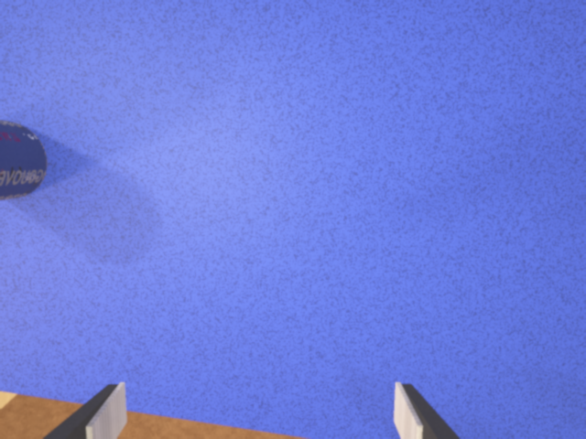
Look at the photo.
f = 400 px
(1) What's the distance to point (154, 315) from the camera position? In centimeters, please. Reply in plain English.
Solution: From the lens, point (154, 315) is about 30.1 centimeters away.
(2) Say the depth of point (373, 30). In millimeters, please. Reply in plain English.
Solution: Point (373, 30) has a depth from the camera of 277 millimeters.
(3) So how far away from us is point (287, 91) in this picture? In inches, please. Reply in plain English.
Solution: From where the picture was taken, point (287, 91) is about 11.1 inches away.
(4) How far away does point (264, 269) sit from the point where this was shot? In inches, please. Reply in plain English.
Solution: From the viewpoint of this photo, point (264, 269) is 11.8 inches away.
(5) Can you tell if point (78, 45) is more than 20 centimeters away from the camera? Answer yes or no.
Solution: Yes
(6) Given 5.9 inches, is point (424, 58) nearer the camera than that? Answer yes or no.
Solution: No
